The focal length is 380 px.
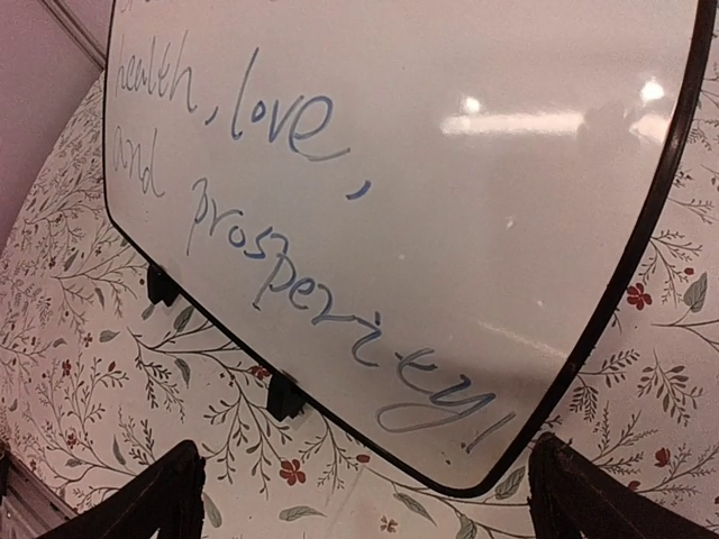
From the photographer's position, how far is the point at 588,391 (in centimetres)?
19.2

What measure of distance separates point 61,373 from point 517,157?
1.439ft

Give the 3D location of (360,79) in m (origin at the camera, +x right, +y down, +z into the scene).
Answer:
(0.000, -0.071, 0.132)

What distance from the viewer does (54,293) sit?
1.178 feet

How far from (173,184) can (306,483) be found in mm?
214

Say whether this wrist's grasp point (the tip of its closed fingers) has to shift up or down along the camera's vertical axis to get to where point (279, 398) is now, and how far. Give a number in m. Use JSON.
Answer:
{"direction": "down", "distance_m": 0.023}

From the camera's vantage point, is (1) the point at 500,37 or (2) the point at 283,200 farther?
(2) the point at 283,200

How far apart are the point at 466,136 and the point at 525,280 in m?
0.050

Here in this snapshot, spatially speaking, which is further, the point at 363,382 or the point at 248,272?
the point at 248,272

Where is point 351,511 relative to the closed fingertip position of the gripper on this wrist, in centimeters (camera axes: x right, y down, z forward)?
(-0.8, 9.5, 10.6)

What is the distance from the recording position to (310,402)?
0.207 meters

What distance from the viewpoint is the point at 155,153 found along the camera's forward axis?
0.241m

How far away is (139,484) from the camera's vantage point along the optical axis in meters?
0.067

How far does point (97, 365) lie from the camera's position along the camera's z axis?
11.67 inches

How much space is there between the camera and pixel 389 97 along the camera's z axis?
0.128m

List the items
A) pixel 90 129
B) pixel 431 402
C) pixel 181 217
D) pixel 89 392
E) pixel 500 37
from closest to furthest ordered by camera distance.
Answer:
pixel 500 37, pixel 431 402, pixel 181 217, pixel 89 392, pixel 90 129

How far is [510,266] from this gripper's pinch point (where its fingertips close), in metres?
0.076

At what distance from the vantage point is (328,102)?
14.4 cm

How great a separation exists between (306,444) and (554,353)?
0.553ft

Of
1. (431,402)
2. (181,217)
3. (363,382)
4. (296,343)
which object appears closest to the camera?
(431,402)

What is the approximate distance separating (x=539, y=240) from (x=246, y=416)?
0.217m

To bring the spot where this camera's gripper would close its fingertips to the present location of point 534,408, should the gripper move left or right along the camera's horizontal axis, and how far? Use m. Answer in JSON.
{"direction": "right", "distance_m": 0.063}

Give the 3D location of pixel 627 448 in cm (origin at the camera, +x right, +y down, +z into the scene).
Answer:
(15.6, 10.6, 17.0)

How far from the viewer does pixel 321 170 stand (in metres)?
0.155

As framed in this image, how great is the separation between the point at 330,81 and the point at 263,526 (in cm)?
25.8

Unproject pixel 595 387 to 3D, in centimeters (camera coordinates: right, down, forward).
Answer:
(13.9, 7.1, 19.1)
